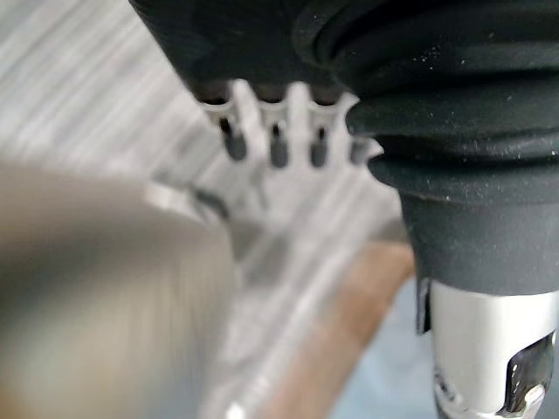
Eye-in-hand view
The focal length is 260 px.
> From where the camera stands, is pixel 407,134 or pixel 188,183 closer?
pixel 407,134
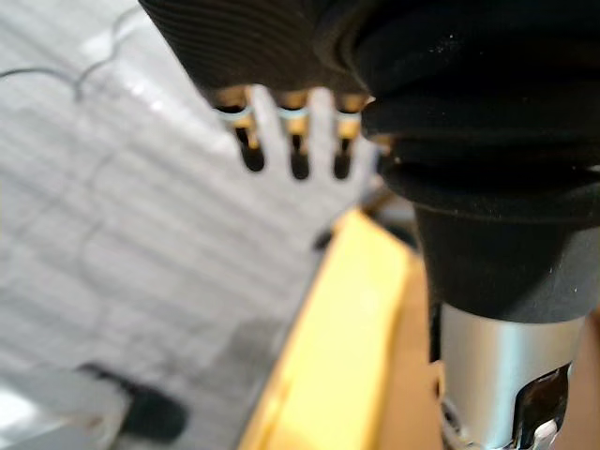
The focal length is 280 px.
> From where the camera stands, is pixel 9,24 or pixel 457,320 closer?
pixel 457,320
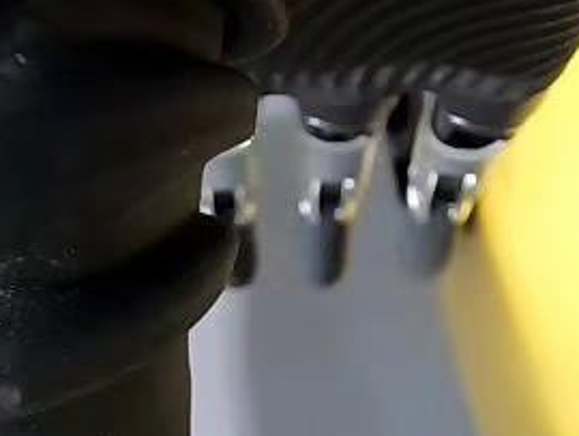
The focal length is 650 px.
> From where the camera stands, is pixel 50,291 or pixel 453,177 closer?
pixel 50,291
